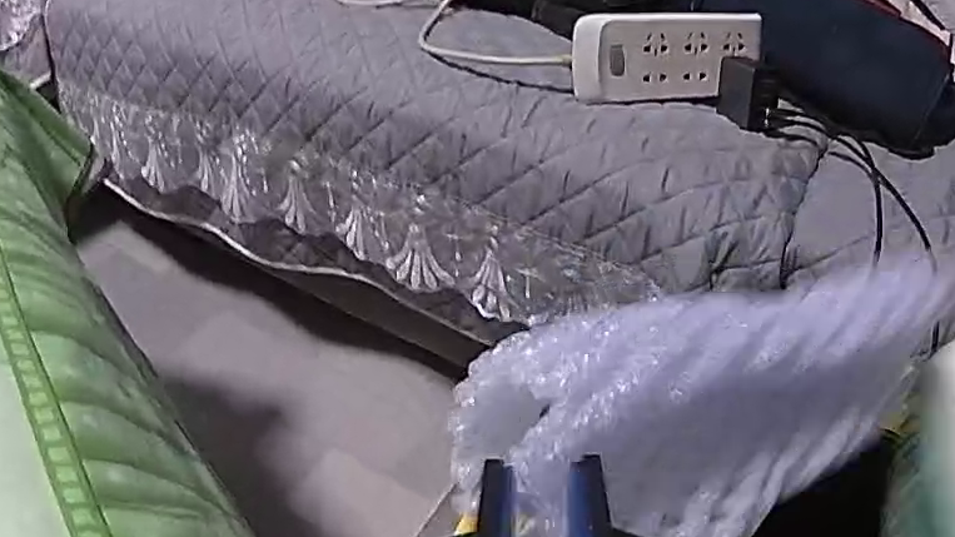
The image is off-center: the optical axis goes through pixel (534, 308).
Input: Compute the position of the white power strip relative to the camera in inches. Axis convention: x right, y down, z forward.
Output: (4.4, -8.1, 26.3)
